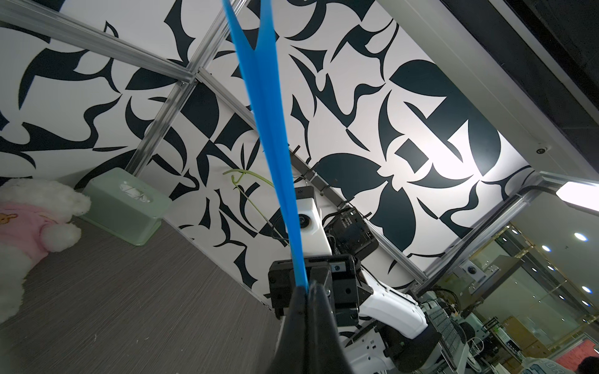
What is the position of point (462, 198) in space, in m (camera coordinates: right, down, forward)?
(0.523, 0.057, 0.691)

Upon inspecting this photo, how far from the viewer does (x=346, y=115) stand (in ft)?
2.234

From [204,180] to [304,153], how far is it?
0.380 m

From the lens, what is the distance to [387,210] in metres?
0.723

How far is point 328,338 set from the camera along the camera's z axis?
0.213 feet

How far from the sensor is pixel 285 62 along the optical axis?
26.39 inches

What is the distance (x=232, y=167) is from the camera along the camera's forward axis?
74.6 centimetres

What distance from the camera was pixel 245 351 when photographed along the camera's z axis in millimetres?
597

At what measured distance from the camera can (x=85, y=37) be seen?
38.7cm

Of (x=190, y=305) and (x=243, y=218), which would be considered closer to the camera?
(x=190, y=305)

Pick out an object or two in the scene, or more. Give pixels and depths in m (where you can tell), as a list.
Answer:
- pale green tissue box (127, 208): 0.566 m
- white plush toy (28, 220)

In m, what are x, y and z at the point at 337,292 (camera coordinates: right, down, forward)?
(0.037, 0.117, 0.233)

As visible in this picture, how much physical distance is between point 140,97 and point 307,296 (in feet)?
2.456

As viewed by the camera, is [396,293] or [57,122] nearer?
[396,293]

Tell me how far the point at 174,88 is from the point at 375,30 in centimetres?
65.6

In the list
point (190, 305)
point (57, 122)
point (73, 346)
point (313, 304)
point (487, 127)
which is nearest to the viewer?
point (313, 304)

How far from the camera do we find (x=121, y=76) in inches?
20.25

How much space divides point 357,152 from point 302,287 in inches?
25.49
